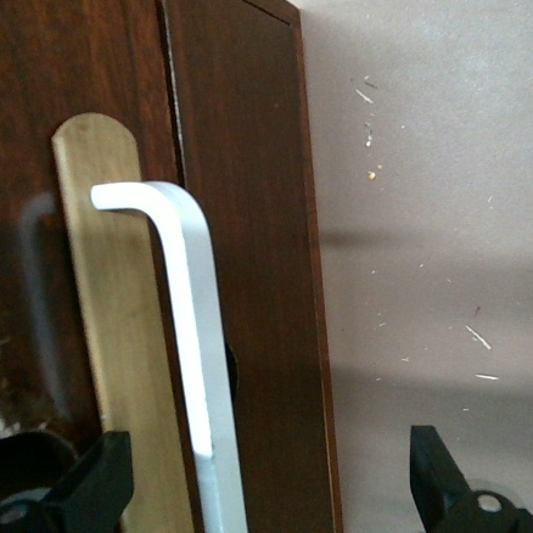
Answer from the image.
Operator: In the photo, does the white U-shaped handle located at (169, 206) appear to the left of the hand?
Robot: yes
